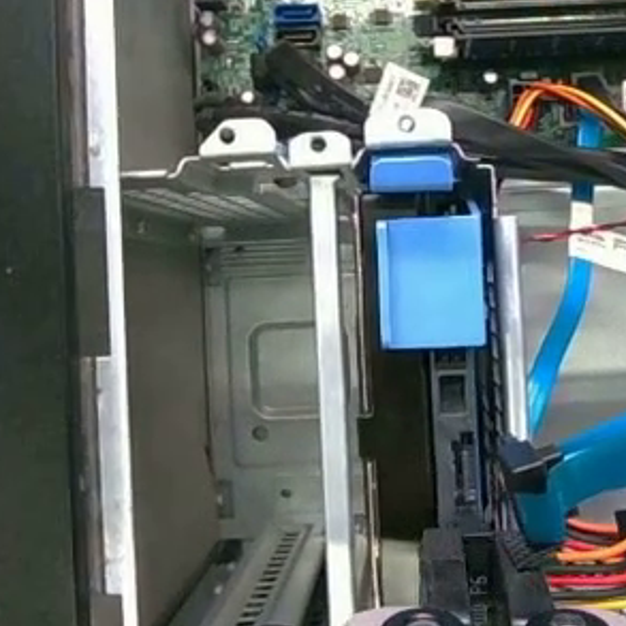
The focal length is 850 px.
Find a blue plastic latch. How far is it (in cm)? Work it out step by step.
Pixel: (434, 306)
Endpoints: (428, 219), (435, 347)
Size in pixels = √((435 − 428)² + (347 − 219)²) = 128 px
True size ≈ 2.5 cm
Distance from the camera = focal length × true size ÷ size in pixels = 850 × 2.5 ÷ 128 = 16.6 cm
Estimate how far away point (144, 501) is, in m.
0.222
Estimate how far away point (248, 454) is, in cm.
32.1
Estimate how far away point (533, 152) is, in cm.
24.9
